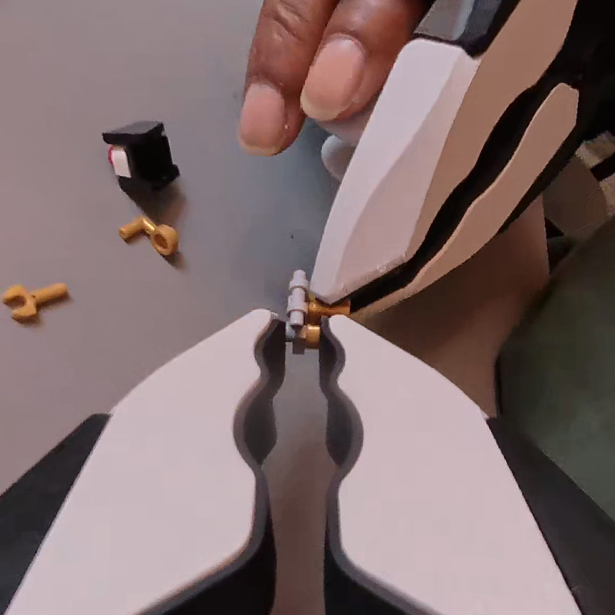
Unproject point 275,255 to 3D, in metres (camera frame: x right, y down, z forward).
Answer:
(-0.011, -0.015, 0.194)

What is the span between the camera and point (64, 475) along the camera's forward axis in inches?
3.13

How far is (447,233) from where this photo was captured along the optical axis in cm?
14.3

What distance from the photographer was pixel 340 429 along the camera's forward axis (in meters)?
0.098

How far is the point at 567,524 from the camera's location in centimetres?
7.3

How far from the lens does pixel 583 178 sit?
444 mm

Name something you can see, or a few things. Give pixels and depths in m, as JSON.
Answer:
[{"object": "tiny grey-and-gold lego clip assembly", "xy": [303, 321], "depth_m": 0.134}]

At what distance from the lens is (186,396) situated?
97 mm

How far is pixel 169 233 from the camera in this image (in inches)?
6.41

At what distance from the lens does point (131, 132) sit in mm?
159

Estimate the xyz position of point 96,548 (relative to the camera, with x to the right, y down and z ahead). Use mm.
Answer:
(-26, 30, 69)
